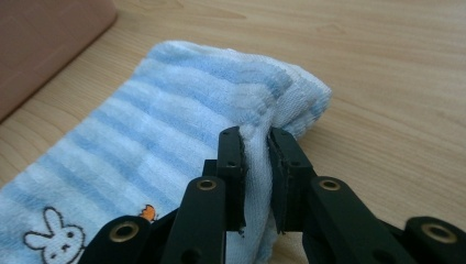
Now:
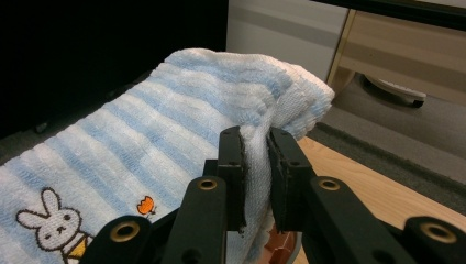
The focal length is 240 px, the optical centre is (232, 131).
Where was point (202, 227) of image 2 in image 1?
on the gripper
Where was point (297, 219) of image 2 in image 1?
on the gripper
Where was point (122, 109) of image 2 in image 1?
moved
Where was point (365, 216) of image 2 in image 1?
on the gripper
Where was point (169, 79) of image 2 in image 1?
moved
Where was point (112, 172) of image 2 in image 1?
moved
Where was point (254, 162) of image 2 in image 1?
moved
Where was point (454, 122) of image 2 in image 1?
out of view
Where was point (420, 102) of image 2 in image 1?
out of view
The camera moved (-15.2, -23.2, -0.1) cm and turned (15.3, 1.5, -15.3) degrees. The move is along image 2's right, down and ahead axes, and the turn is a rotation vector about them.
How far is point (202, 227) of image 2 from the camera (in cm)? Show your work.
In image 1: it moves with the camera, so can't triangulate
Estimated depth ≈ 5.4 cm
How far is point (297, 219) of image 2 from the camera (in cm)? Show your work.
In image 1: it moves with the camera, so can't triangulate
Estimated depth ≈ 7.7 cm
